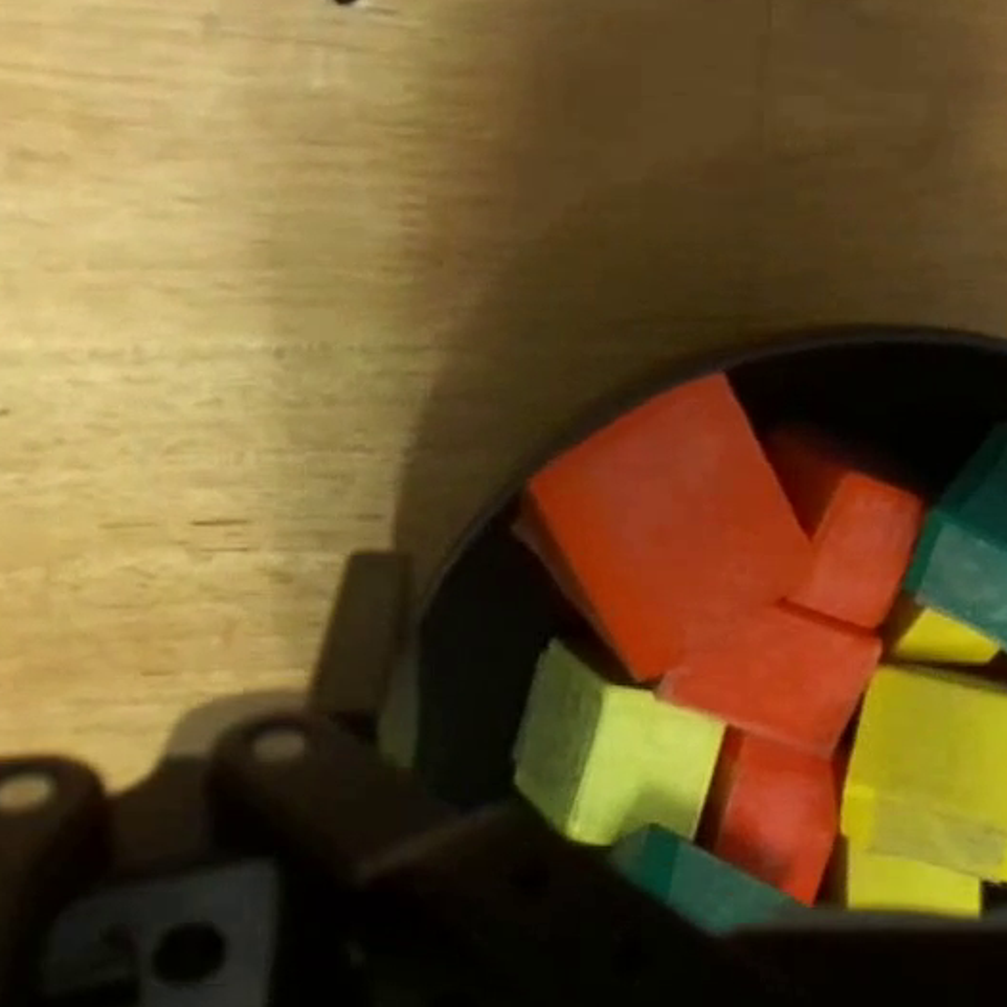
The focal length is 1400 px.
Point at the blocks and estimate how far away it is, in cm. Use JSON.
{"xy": [963, 768], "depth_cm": 26.6}
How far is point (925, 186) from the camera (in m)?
0.280
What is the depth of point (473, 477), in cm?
29.4
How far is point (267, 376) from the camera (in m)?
0.284
